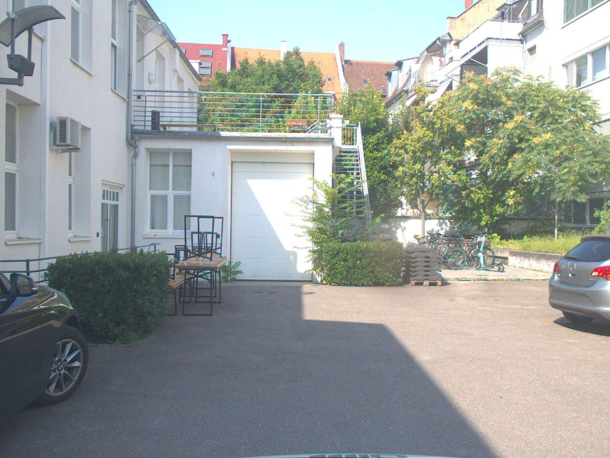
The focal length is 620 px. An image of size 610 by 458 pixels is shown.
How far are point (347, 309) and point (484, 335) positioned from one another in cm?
301

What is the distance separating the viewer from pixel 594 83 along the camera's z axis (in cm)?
2621

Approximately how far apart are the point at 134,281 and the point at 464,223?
77.0 ft

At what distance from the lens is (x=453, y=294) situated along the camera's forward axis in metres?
14.4

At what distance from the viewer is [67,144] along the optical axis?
1199 centimetres

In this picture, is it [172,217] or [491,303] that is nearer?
[491,303]

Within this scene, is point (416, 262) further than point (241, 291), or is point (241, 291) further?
point (416, 262)

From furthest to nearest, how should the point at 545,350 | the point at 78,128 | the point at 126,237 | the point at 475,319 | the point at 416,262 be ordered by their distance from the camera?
the point at 126,237, the point at 416,262, the point at 78,128, the point at 475,319, the point at 545,350

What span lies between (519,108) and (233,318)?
2109 cm

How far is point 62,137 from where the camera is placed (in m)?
12.0

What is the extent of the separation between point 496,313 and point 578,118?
15846 millimetres

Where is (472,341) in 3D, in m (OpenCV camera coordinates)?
(2.24, 1.42, 8.13)

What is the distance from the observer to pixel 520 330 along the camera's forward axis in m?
9.12

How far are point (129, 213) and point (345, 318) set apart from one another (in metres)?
9.58

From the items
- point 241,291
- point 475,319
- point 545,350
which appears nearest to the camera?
point 545,350

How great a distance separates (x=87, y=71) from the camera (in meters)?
13.9

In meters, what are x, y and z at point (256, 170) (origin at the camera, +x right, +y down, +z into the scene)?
(-1.43, -1.67, 18.37)

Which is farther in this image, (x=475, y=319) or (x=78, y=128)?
(x=78, y=128)

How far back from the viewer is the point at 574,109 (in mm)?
23806

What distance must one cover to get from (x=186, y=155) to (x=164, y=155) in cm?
64

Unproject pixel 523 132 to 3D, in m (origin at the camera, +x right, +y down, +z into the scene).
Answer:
(8.27, -3.47, 23.02)

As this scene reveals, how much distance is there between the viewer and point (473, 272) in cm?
1883

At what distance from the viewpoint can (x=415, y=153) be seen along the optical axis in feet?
77.4
